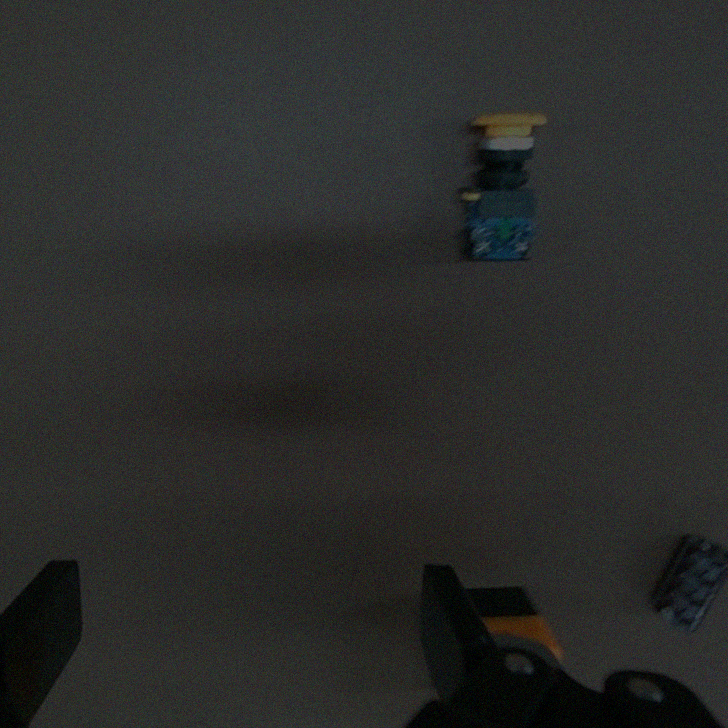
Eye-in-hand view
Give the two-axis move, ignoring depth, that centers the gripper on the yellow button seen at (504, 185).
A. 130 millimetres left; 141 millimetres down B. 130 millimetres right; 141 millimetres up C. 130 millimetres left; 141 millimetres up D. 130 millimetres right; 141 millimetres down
B

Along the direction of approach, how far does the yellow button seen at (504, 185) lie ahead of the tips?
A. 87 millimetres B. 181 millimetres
B

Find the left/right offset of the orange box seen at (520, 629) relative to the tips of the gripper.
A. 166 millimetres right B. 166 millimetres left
A

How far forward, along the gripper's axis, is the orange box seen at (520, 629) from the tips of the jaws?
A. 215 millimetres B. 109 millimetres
A

